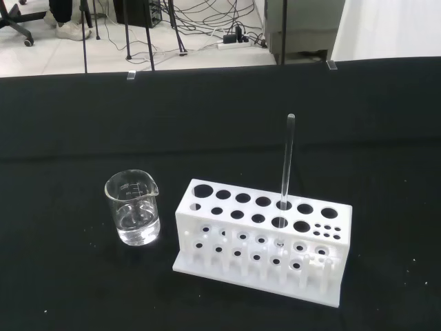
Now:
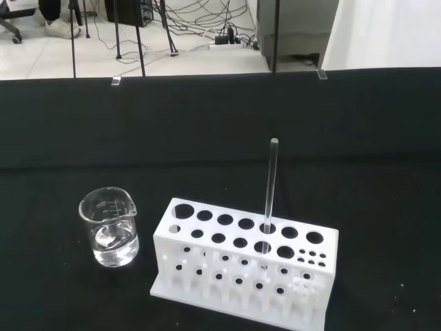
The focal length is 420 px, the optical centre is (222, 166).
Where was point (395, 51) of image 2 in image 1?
[403, 43]
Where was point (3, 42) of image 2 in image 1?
[15, 45]
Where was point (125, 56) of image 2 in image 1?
[135, 57]
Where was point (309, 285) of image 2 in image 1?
[324, 260]
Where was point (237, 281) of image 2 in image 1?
[255, 257]
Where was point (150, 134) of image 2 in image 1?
[166, 124]
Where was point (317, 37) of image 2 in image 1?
[324, 33]
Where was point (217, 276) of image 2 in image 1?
[235, 253]
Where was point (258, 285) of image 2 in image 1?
[274, 261]
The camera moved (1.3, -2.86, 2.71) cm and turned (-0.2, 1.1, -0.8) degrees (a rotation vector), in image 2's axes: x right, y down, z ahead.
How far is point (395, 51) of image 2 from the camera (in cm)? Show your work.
In image 1: (403, 43)
Lens distortion: small
With the camera's turn undone = (403, 43) rotated by (0.2, -1.1, 0.8) degrees = (395, 45)
Disparity in y = 45 - 51 = -6 px, too small to triangulate
Estimated depth: about 141.6 cm
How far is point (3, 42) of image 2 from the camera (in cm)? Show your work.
In image 1: (15, 45)
Lens distortion: small
With the camera's turn undone = (15, 45) rotated by (0.2, -1.1, 0.8) degrees = (6, 39)
Disparity in x = 6 - 3 = 3 px, too small to triangulate
Estimated depth: about 286.0 cm
